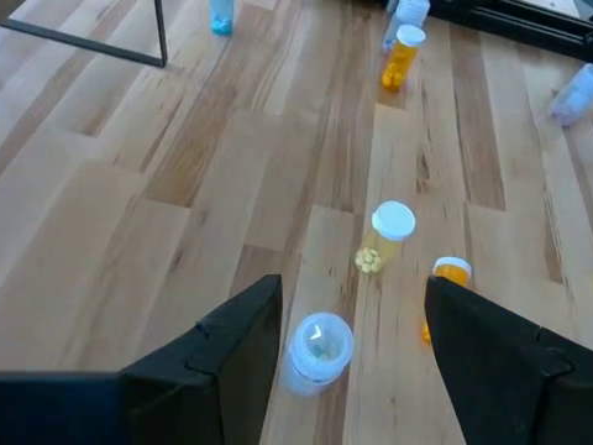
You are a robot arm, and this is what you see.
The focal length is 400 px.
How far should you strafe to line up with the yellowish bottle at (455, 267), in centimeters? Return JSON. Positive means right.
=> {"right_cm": 8.4}
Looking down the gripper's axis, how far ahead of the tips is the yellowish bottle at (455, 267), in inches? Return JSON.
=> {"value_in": 6.6}
